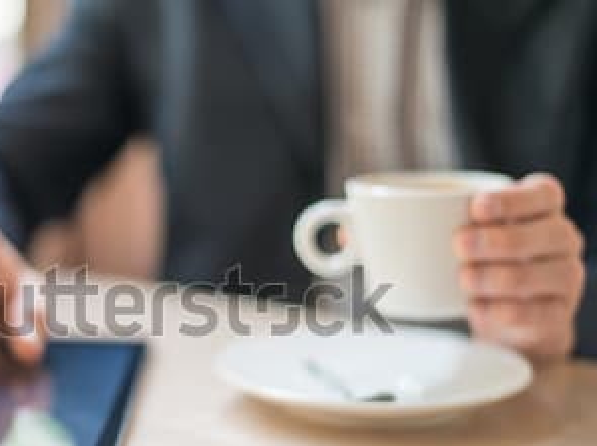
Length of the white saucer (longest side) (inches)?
6.0
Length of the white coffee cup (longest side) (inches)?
4.2
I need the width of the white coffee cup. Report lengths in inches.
2.8
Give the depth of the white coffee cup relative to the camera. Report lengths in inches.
32.5
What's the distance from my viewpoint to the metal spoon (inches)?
33.2
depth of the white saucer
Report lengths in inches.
34.3
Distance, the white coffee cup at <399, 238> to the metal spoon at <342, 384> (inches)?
3.0
